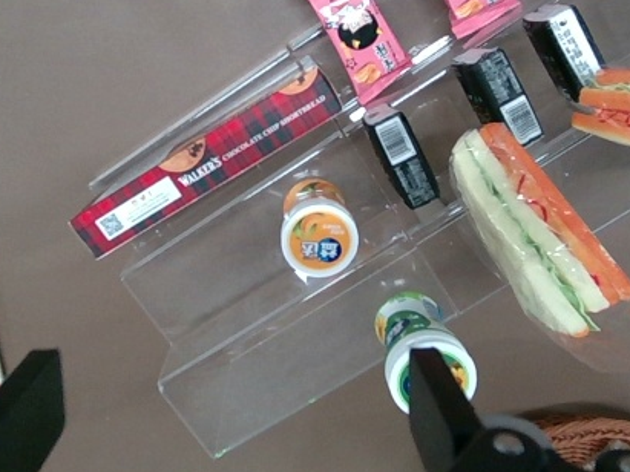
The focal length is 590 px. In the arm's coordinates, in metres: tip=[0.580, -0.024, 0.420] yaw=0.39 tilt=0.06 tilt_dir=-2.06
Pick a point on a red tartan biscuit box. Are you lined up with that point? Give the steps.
Red tartan biscuit box: at (279, 118)
Going straight down, the gripper lands at: (287, 150)
Gap right in the picture ~ -0.005 m
Gap up in the picture ~ 0.026 m
Picture right, in the arm's axes = (cos(yaw), sin(yaw)) = (cos(0.39), sin(0.39)) = (0.925, 0.380)
Picture up, in the arm's axes = (-sin(yaw), cos(yaw)) = (-0.380, 0.925)
Move = gap right * picture right + gap up * picture up = -0.005 * (0.925, 0.380) + 0.026 * (-0.380, 0.925) = (-0.015, 0.022) m
Goal = tip + move = (0.580, -0.024) + (-0.015, 0.022) = (0.565, -0.002) m
Distance to move = sqrt((-0.015)**2 + 0.022**2) = 0.027 m
Lined up (within 0.02 m)? 0.027 >= 0.02, so no
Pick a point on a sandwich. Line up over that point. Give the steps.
Sandwich: at (566, 279)
Going straight down, the gripper lands at: (287, 150)
Gap right in the picture ~ 0.170 m
Gap up in the picture ~ -0.060 m
Picture right, in the arm's axes = (cos(yaw), sin(yaw)) = (cos(0.39), sin(0.39)) = (0.925, 0.380)
Picture up, in the arm's axes = (-sin(yaw), cos(yaw)) = (-0.380, 0.925)
Move = gap right * picture right + gap up * picture up = 0.170 * (0.925, 0.380) + (-0.060) * (-0.380, 0.925) = (0.180, 0.009) m
Goal = tip + move = (0.580, -0.024) + (0.180, 0.009) = (0.760, -0.015) m
Distance to move = sqrt(0.180**2 + 0.009**2) = 0.180 m
Lined up already (within 0.02 m)? 0.180 >= 0.02, so no
